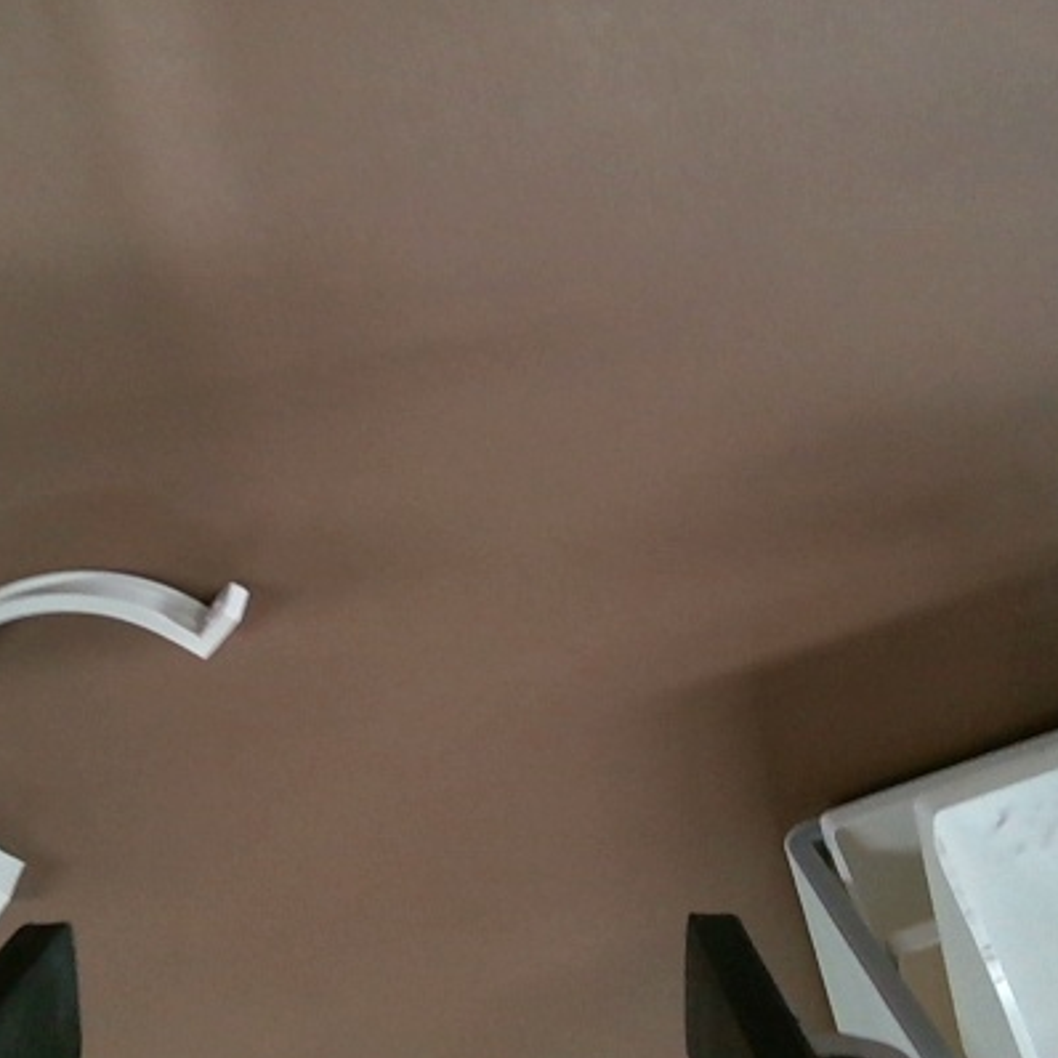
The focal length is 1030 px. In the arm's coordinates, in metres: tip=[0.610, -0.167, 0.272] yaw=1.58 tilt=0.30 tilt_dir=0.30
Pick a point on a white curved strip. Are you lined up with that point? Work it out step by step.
White curved strip: pixel (134, 602)
Spot straight below the gripper: (365, 460)
Gap right in the image ≈ -0.096 m
Gap up in the image ≈ -0.050 m
Image right, in the arm's axes = (cos(yaw), sin(yaw)) = (cos(1.58), sin(1.58)) = (-0.009, 1.000)
Image up, in the arm's axes = (-sin(yaw), cos(yaw)) = (-1.000, -0.009)
Move = gap right × image right + gap up × image up = -0.096 × (-0.009, 1.000) + (-0.050) × (-1.000, -0.009) = (0.051, -0.096) m
Target = tip + move = (0.610, -0.167) + (0.051, -0.096) = (0.661, -0.263) m
Distance to move = √(0.051² + (-0.096)²) = 0.109 m
Lined up (within 0.02 m)? 0.109 ≥ 0.02, so no
